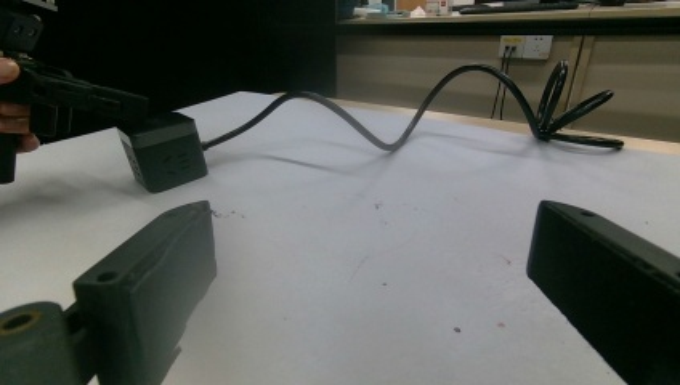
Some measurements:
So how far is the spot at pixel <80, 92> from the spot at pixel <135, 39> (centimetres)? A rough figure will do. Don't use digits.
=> Sixty-five centimetres
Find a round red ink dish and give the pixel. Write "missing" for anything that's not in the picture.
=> missing
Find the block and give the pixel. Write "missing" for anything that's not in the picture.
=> <164, 151>
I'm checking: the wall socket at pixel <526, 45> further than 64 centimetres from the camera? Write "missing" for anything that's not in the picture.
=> Yes
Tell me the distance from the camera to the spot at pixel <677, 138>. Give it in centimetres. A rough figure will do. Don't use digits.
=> One hundred twelve centimetres
